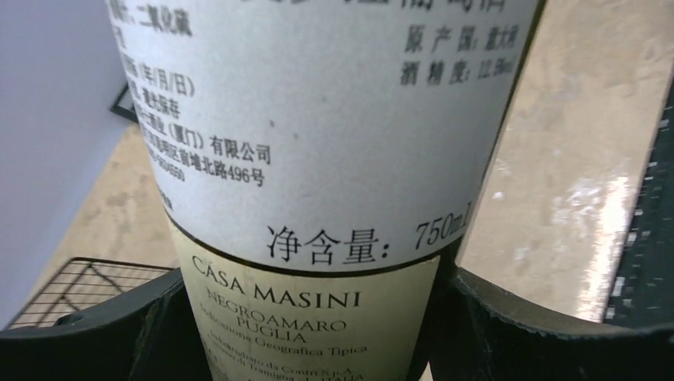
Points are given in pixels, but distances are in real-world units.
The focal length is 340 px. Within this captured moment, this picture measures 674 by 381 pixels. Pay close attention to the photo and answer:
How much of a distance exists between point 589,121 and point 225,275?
390 mm

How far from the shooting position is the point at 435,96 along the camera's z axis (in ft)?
0.168

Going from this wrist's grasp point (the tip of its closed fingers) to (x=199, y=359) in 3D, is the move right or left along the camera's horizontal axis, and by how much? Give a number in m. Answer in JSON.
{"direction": "left", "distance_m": 0.037}

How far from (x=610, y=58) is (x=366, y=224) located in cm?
42.3

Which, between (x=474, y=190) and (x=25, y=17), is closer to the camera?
(x=474, y=190)

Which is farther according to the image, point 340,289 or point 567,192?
point 567,192

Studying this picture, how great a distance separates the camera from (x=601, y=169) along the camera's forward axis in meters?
0.319

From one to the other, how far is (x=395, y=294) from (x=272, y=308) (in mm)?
26

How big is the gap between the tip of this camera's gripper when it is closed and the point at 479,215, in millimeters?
246

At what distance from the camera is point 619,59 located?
1.134ft

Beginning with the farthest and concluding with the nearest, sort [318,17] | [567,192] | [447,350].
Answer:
[567,192], [447,350], [318,17]

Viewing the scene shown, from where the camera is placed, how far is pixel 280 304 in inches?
2.73

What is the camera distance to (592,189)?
1.039 feet

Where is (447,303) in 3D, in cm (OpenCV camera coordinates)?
(3.1, 3.2, 10.0)

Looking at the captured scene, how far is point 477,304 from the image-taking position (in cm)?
8.3

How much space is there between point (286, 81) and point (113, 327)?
0.198 feet

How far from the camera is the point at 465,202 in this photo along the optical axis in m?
0.070

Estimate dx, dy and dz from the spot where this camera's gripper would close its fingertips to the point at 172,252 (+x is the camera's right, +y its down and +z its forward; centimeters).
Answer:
(-22.4, 5.7, 31.7)

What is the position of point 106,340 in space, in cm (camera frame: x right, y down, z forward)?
(-4.6, 2.8, 6.5)

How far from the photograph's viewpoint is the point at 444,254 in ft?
0.252

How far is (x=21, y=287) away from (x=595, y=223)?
79.6cm

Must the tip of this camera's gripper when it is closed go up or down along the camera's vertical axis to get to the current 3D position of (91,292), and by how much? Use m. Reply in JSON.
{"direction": "down", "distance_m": 0.120}

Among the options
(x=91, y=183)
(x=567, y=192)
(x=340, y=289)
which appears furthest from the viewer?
(x=91, y=183)

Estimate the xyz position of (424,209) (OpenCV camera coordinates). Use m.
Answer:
(0.015, 0.003, 0.063)

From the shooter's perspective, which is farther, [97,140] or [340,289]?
[97,140]

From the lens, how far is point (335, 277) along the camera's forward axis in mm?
66

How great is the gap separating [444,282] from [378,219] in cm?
3.8
